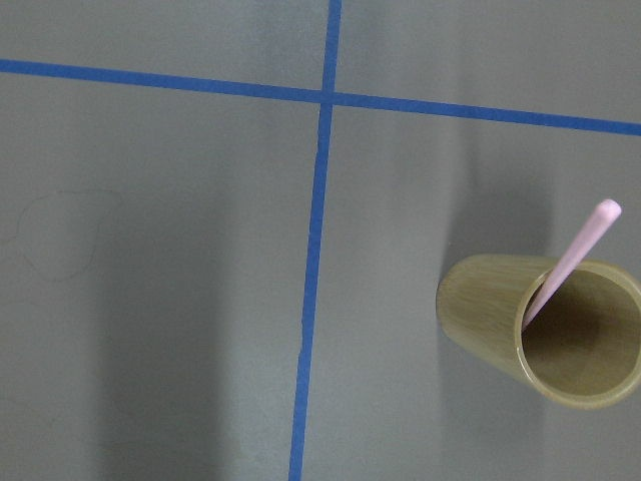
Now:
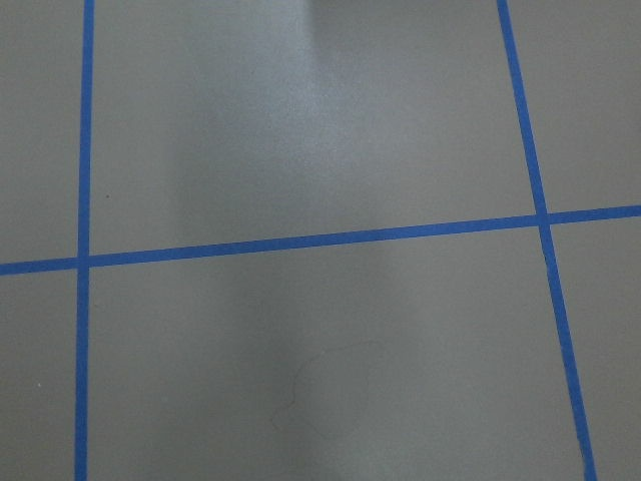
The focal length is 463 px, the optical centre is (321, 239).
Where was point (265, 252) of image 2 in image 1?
[12, 73]
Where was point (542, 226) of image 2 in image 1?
[324, 104]
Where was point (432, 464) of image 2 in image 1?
[149, 321]
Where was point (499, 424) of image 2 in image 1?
[226, 295]
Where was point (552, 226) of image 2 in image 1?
[334, 107]
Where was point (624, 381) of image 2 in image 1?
[365, 276]
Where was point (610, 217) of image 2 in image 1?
[400, 109]
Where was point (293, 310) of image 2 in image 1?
[32, 142]
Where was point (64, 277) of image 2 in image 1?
out of view
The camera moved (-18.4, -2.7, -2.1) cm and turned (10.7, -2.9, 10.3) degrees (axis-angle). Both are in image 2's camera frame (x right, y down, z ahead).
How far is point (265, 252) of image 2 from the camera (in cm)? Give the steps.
Match in image 1: (12, 73)
Lens distortion: small
Without the rotation = (12, 73) rotated by (-10.7, 2.9, -10.3) degrees = (40, 220)
Parallax in x = 40 - 265 = -225 px
Pixels from centre = 40 - 321 = -281 px
Depth = (focal length * move right - pixels from centre * move ahead) / parallax = (463 * (-18.4) - (-281) * (-2.1)) / (-225) = (-8519.2 - 590.1) / (-225) = -9109.3 / (-225) = 40.5 cm
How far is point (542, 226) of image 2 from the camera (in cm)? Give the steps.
Match in image 1: (324, 104)
Lens distortion: small
Without the rotation = (324, 104) rotated by (-10.7, 2.9, -10.3) degrees = (331, 193)
Parallax in x = 331 - 542 = -211 px
Pixels from centre = 331 - 321 = 10 px
Depth = (focal length * move right - pixels from centre * move ahead) / parallax = (463 * (-18.4) - 10 * (-2.1)) / (-211) = (-8519.2 - (-21)) / (-211) = -8498.2 / (-211) = 40.3 cm
